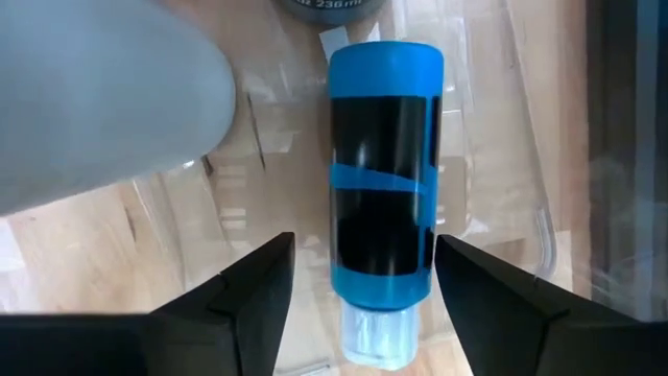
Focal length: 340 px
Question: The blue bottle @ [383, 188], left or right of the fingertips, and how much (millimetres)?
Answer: Right by 3 millimeters

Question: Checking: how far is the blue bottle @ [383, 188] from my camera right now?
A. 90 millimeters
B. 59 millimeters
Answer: A.

